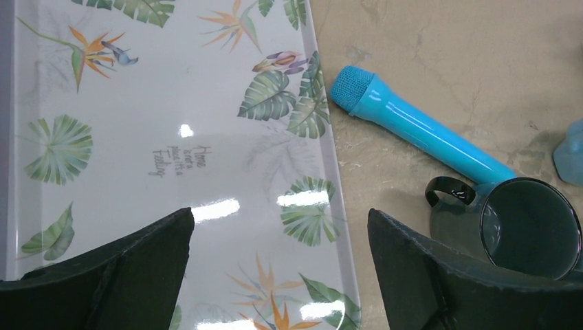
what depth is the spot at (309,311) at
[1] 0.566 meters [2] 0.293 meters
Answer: [2]
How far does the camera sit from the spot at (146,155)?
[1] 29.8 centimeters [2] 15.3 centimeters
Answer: [1]
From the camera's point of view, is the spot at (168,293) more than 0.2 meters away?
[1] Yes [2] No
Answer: [2]
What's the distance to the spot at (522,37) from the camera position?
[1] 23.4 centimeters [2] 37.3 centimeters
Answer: [2]
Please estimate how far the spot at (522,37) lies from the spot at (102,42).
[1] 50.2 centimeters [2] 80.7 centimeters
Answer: [1]
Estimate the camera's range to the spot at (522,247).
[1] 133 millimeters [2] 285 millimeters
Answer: [2]
